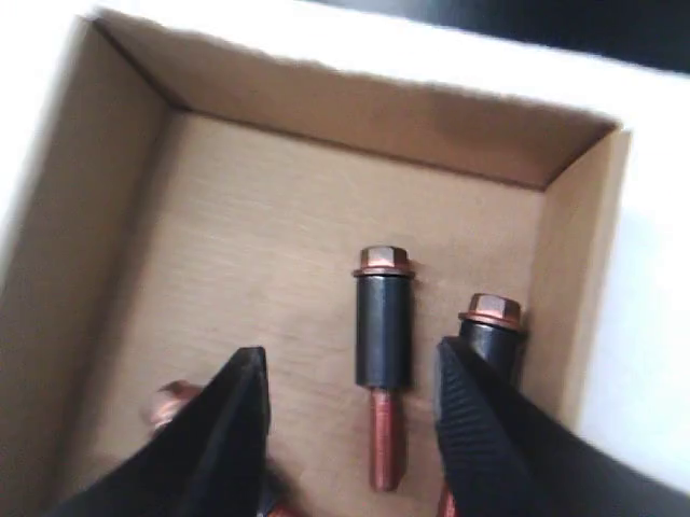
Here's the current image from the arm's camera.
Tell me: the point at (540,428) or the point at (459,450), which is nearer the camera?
the point at (540,428)
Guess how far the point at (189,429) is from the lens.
approx. 8.8 centimetres
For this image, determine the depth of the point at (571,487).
approx. 6.9 centimetres
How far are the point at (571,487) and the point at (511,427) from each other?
approx. 1.7 centimetres
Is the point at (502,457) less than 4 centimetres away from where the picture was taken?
no
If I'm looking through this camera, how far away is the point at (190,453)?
approx. 8.2 centimetres
